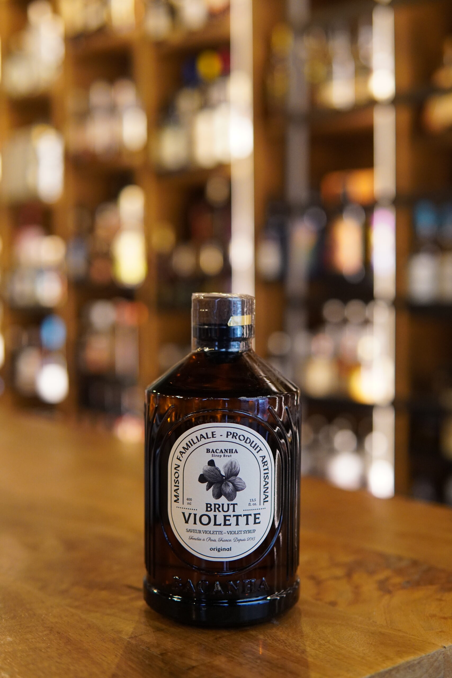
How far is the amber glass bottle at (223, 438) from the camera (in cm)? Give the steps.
Endpoints: (225, 294), (221, 625)
Actual size ≈ 16.7 cm
Size in pixels = √((225 - 221)² + (625 - 294)²) = 331 px
Focal length ≈ 850 px
Distance = focal length × actual size / size in pixels = 850 × 16.7 / 331 = 42.9 cm
